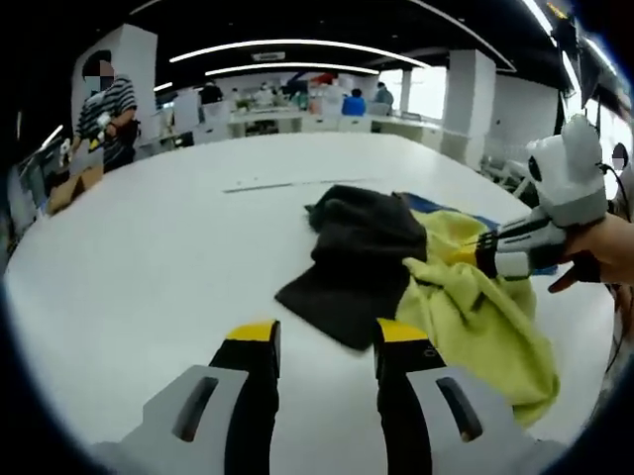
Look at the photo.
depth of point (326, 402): 10 centimetres
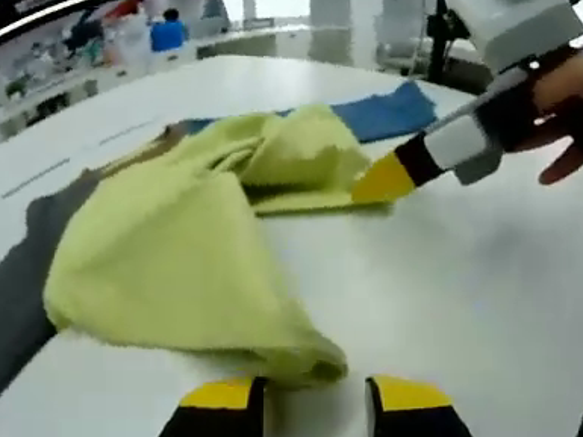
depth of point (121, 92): 74 centimetres
